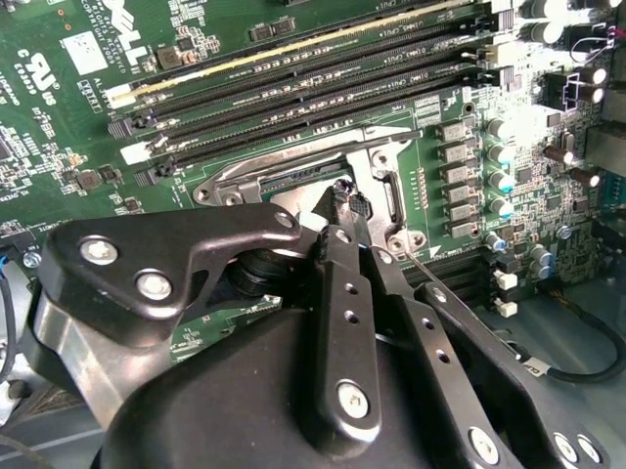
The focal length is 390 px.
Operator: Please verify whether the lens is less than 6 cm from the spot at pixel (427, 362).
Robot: Nope
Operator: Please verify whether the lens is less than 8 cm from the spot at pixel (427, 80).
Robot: Nope
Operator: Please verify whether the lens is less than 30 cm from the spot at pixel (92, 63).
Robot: Yep
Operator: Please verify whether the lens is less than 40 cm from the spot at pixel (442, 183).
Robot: Yep
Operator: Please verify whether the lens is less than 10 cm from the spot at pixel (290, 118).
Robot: Nope
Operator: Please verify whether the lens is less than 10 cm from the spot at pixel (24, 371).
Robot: Nope
